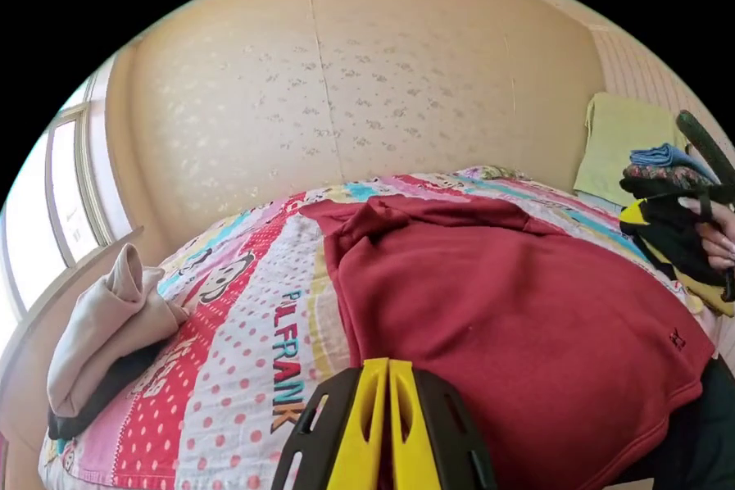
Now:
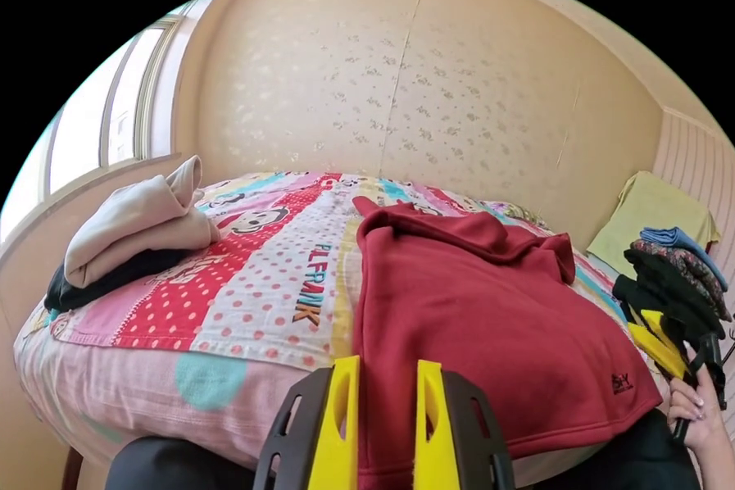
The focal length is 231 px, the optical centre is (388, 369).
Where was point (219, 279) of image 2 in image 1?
[185, 383]
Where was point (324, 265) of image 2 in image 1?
[293, 329]
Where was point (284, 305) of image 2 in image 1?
[259, 411]
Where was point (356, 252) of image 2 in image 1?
[329, 291]
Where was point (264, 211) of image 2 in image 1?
[230, 264]
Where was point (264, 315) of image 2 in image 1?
[238, 430]
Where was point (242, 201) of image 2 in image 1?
[210, 257]
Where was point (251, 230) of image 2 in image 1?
[218, 293]
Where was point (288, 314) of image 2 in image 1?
[265, 423]
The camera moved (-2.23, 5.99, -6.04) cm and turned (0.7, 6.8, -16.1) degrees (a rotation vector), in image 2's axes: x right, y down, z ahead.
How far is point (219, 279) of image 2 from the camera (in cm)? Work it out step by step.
In image 1: (185, 383)
Lens distortion: too large to triangulate
Depth by eye ≈ 21.1 cm
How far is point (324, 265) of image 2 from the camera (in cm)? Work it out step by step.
In image 1: (293, 329)
Lens distortion: too large to triangulate
Depth by eye ≈ 25.3 cm
